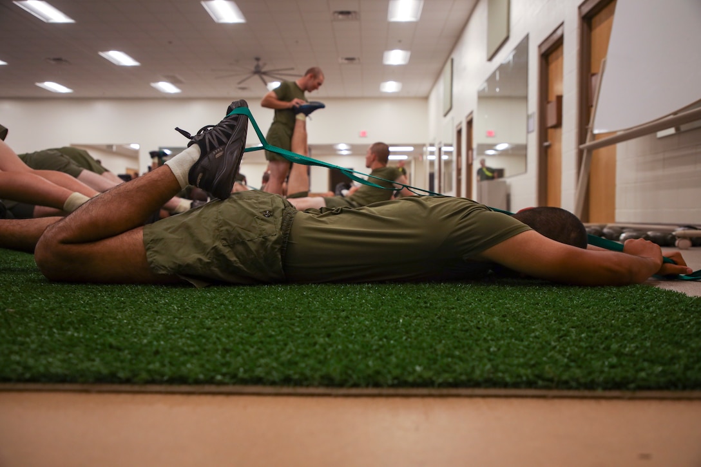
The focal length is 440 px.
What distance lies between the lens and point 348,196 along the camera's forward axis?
12.7ft

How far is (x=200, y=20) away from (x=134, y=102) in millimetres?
6582

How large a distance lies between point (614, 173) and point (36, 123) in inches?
615

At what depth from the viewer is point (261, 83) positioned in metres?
12.0

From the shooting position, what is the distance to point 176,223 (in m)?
1.36

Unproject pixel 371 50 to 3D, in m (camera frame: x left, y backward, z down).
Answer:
(-0.46, -9.66, -3.99)

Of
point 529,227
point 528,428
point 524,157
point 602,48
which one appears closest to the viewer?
point 528,428

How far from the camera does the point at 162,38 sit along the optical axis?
9.03m

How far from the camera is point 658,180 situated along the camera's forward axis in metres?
3.21

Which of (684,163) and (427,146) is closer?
(684,163)

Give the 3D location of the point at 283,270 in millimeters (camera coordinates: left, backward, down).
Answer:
(222, -1474, 122)

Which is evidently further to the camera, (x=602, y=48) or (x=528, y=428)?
(x=602, y=48)

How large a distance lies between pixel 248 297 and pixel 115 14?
880 cm

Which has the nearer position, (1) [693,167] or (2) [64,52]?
(1) [693,167]

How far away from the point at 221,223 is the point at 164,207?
5.82 feet

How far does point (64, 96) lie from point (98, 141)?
1576mm

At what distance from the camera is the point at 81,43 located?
30.3ft

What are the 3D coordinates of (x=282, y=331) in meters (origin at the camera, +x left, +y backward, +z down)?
(0.14, -0.91, 0.20)

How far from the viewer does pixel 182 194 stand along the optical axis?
4156mm

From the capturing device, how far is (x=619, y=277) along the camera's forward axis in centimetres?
145

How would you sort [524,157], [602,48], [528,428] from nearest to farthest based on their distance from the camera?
[528,428], [602,48], [524,157]

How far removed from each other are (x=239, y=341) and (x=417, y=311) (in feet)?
1.48

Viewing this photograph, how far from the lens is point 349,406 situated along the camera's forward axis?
65 centimetres
